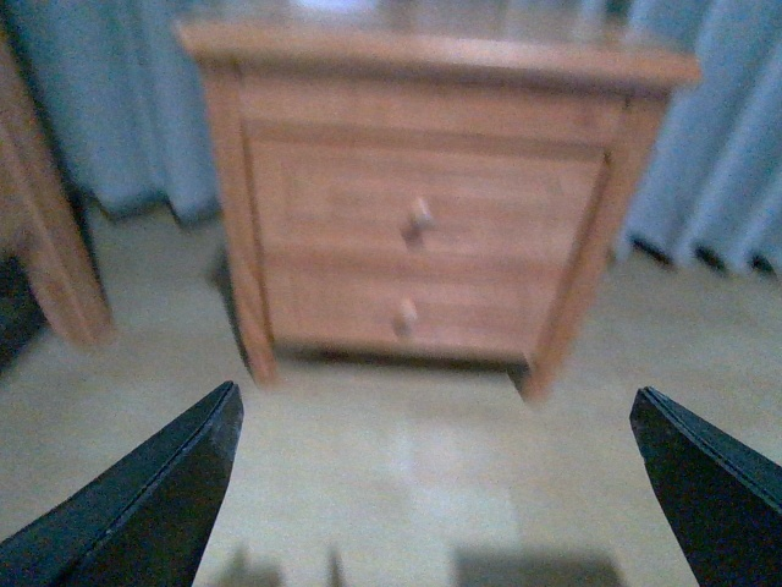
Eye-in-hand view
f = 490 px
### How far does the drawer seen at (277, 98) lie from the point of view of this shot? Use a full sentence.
The drawer seen at (277, 98) appears at a camera distance of 46.2cm.

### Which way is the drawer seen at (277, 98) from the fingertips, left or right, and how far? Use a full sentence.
In the left-right direction, the drawer seen at (277, 98) is displaced from the claw by 11.5cm to the left.

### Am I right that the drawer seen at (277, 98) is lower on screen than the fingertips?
No.

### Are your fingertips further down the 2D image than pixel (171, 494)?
No.

